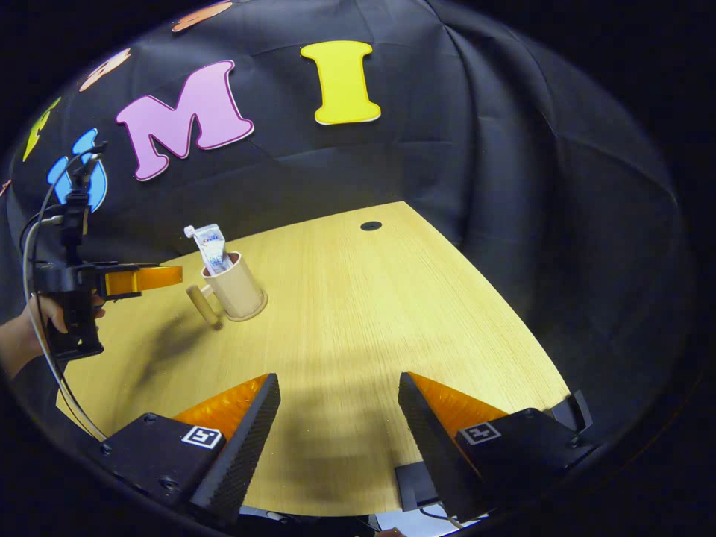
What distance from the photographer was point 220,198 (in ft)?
1.843

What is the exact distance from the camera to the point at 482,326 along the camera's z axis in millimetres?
300

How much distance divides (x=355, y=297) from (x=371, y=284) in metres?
0.042

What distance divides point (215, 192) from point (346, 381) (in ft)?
2.023

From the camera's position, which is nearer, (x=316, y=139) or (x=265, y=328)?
(x=265, y=328)

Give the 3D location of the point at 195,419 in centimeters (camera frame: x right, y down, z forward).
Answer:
(-7.4, 8.2, 7.1)

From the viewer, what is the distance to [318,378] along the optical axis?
0.904 ft

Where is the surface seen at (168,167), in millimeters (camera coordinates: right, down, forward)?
(-494, -320, 431)

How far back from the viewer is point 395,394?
241 millimetres

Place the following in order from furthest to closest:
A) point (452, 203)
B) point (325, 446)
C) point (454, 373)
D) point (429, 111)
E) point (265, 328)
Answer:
point (452, 203) → point (429, 111) → point (265, 328) → point (454, 373) → point (325, 446)

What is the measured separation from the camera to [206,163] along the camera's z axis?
1.548 feet

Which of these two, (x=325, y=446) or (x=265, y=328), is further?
(x=265, y=328)

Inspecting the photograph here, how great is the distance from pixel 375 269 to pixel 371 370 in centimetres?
22.8

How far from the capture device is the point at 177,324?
39.2 centimetres

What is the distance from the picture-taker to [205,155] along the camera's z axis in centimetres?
45.4

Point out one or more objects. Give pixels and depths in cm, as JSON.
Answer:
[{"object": "toothpaste", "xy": [213, 250], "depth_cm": 34.2}, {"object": "wooden table", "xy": [387, 313], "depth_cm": 35.7}, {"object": "cup", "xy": [238, 292], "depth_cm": 36.7}]

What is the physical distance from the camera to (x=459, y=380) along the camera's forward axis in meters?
0.239
